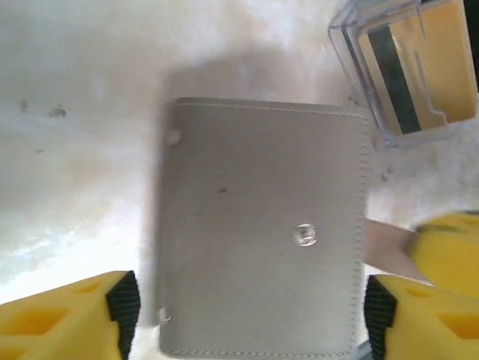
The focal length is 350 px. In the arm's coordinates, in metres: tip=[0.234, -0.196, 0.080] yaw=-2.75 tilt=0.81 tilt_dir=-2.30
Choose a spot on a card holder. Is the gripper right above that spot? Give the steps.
Card holder: pixel (262, 208)
Spot straight below the gripper: (138, 229)
Gap right in the image ≈ 0.033 m
Gap up in the image ≈ 0.011 m
Image right, in the arm's axes = (cos(yaw), sin(yaw)) = (cos(-2.75), sin(-2.75)) = (-0.924, -0.382)
Image up, in the arm's axes = (-sin(yaw), cos(yaw)) = (0.382, -0.924)
Move = gap right × image right + gap up × image up = 0.033 × (-0.924, -0.382) + 0.011 × (0.382, -0.924) = (-0.026, -0.023) m
Target = tip + move = (0.234, -0.196) + (-0.026, -0.023) = (0.208, -0.219) m
Distance to move = √((-0.026)² + (-0.023)²) = 0.035 m
Lined up (within 0.02 m)? 0.035 ≥ 0.02, so no
